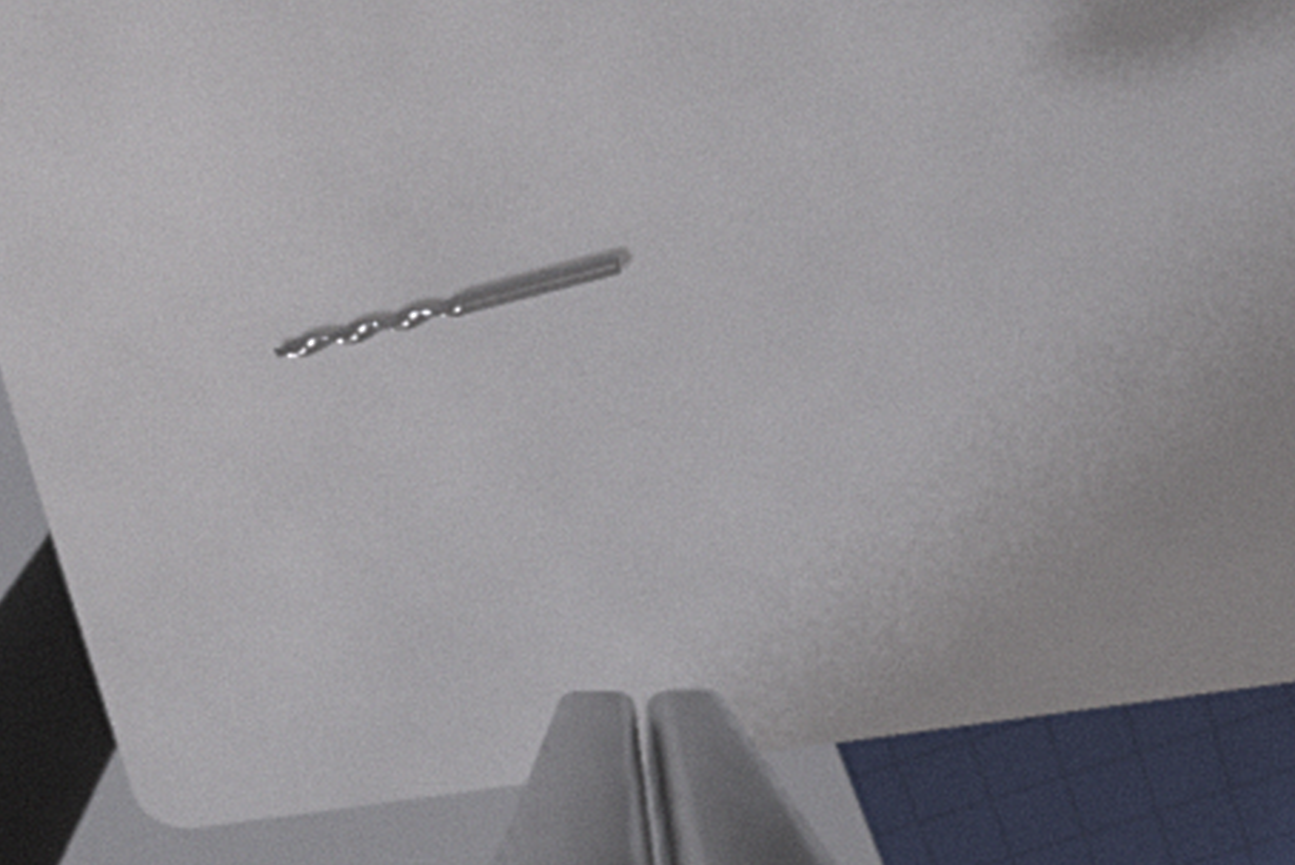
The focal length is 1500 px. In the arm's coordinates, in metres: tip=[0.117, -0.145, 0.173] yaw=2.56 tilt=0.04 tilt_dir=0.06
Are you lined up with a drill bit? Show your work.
Drill bit: pixel (460, 304)
Going straight down, the gripper lands at: (611, 312)
Gap right in the picture ≈ -0.024 m
Gap up in the picture ≈ 0.002 m
Picture right, in the arm's axes = (cos(yaw), sin(yaw)) = (cos(2.56), sin(2.56)) = (-0.836, 0.549)
Picture up, in the arm's axes = (-sin(yaw), cos(yaw)) = (-0.549, -0.836)
Move = gap right × picture right + gap up × picture up = -0.024 × (-0.836, 0.549) + 0.002 × (-0.549, -0.836) = (0.019, -0.015) m
Target = tip + move = (0.117, -0.145) + (0.019, -0.015) = (0.136, -0.160) m
Distance to move = √(0.019² + (-0.015)²) = 0.024 m
Lined up (within 0.02 m)? 0.024 ≥ 0.02, so no
